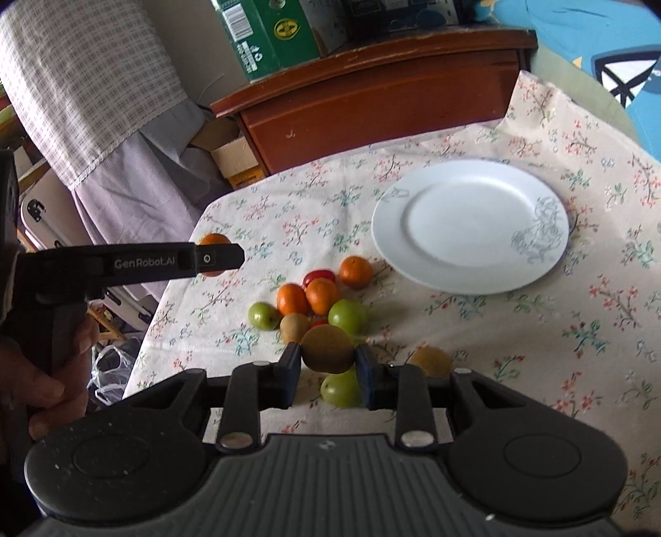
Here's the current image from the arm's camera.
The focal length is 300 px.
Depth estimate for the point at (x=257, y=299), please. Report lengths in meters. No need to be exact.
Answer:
approx. 0.32 meters
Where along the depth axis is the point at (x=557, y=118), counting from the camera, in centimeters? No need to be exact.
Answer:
approx. 27 centimeters
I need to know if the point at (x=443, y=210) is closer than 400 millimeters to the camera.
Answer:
yes
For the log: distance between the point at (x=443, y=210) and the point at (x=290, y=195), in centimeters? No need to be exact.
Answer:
approx. 23 centimeters
